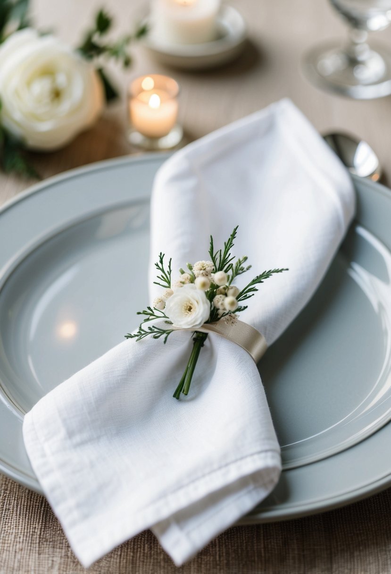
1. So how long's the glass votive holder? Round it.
about 6 cm
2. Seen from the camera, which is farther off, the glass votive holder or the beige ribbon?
the glass votive holder
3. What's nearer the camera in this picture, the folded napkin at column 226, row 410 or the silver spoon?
the folded napkin
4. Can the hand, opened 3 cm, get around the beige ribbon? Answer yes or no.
yes
